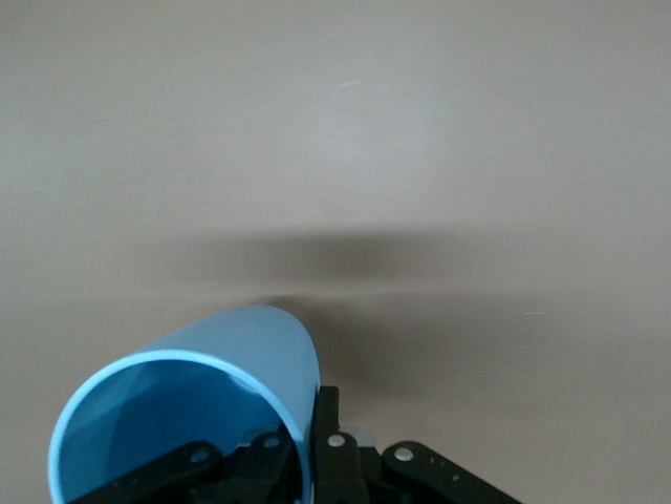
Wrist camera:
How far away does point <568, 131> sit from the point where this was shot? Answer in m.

The depth is 0.229 m.

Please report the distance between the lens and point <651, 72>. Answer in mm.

I'd estimate 223 mm.

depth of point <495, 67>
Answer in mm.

Its depth is about 224 mm.

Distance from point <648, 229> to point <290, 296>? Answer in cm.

About 21.7 cm, straight-line.

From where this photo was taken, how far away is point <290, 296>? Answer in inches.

Point <290, 296> sits about 9.9 in away.

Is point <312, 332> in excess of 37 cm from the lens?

no

